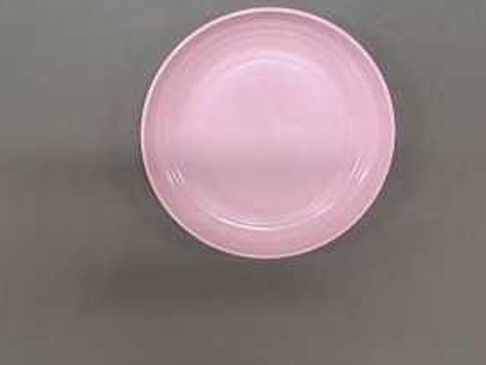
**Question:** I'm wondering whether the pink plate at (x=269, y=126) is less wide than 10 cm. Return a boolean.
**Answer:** False

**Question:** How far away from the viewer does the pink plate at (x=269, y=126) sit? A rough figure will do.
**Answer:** 0.53 m

